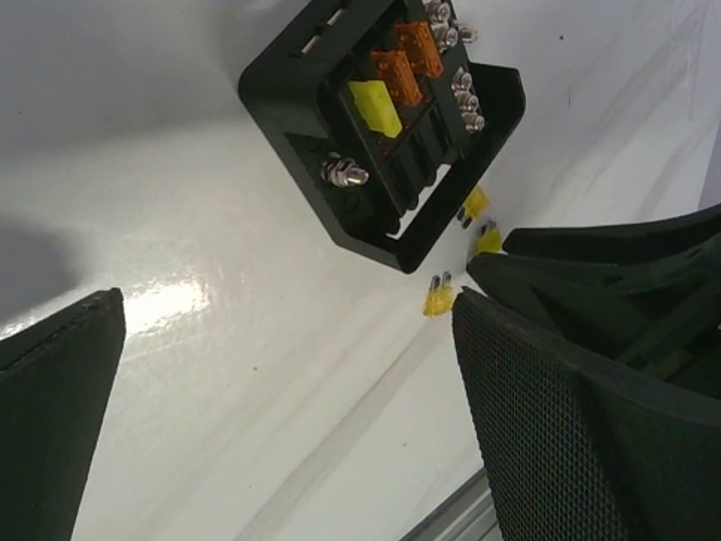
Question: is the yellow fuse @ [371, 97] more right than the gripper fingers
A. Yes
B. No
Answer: A

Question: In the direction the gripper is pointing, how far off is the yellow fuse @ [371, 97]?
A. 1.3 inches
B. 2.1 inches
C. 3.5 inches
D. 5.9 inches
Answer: B

